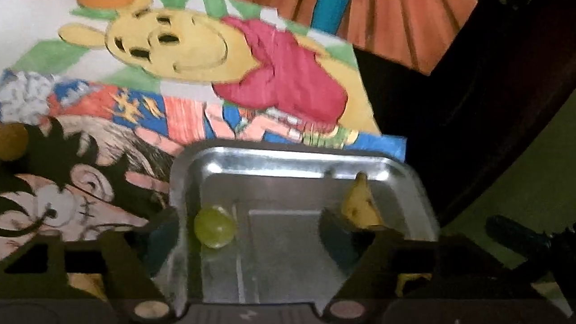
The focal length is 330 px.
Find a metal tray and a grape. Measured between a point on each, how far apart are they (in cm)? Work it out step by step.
Metal tray: at (277, 189), depth ≈ 24.7 cm
Grape: at (215, 229), depth ≈ 19.2 cm
Gap in the image plane ≈ 4.4 cm
Depth gap = 24.7 − 19.2 = 5.5 cm
Total distance = √(gap in the image plane² + depth gap²) = √(4.4² + 5.5²) = 7.0 cm
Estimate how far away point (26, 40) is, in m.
0.287
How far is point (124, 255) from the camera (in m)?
0.083
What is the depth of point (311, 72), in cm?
39.5
